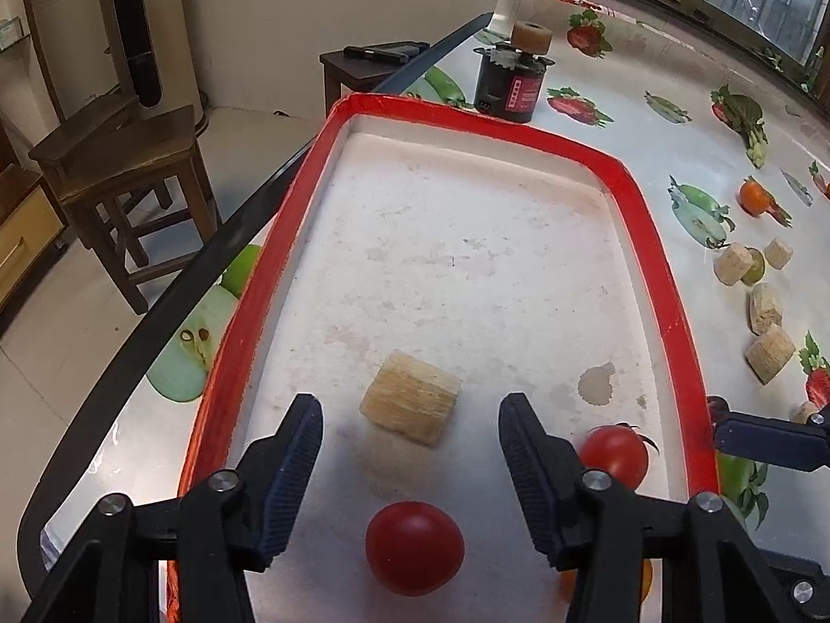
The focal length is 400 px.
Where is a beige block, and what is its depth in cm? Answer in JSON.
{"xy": [411, 404], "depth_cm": 13.7}
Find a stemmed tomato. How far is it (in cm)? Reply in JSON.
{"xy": [616, 456], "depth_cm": 13.0}
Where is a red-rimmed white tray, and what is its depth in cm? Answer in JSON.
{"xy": [645, 237], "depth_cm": 22.0}
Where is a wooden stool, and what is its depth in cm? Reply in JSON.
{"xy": [124, 166], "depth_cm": 72.2}
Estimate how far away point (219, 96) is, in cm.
173.9
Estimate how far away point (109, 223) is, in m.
1.02
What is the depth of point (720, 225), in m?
0.28
